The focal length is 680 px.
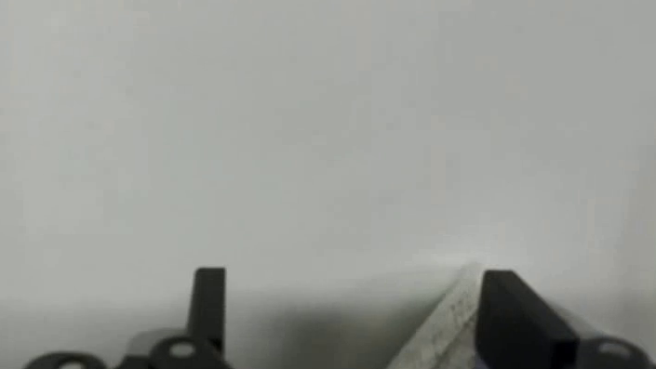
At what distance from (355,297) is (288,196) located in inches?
1.76

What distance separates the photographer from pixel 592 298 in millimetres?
265

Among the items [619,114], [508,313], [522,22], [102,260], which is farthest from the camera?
[619,114]

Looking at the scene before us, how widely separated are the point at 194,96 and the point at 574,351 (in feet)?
0.38

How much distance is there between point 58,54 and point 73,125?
1.9 cm

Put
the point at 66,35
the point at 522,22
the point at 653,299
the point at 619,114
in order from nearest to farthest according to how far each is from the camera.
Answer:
the point at 66,35
the point at 522,22
the point at 619,114
the point at 653,299

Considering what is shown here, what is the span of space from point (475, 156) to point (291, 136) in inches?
2.46

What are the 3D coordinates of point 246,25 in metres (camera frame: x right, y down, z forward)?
(-0.023, -0.044, 0.190)

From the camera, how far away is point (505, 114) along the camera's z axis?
228 mm

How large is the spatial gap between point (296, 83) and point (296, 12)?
20 millimetres

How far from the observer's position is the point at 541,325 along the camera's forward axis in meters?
0.14

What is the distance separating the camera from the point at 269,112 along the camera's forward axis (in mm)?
200

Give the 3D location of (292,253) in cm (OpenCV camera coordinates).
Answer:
(-1.1, 2.2, 21.6)

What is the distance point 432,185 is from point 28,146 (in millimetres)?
125

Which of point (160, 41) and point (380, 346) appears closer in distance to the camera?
point (160, 41)

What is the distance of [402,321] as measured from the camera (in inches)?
9.41

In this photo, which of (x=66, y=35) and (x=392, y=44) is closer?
(x=66, y=35)

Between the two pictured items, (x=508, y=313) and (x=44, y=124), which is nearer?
(x=508, y=313)

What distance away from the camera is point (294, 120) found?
0.20m

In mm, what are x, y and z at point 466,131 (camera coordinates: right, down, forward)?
(43, -16, 225)

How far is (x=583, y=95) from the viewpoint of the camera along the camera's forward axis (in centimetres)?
23.6

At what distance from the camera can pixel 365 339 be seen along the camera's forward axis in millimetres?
236

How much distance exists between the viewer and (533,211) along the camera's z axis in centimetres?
24.4
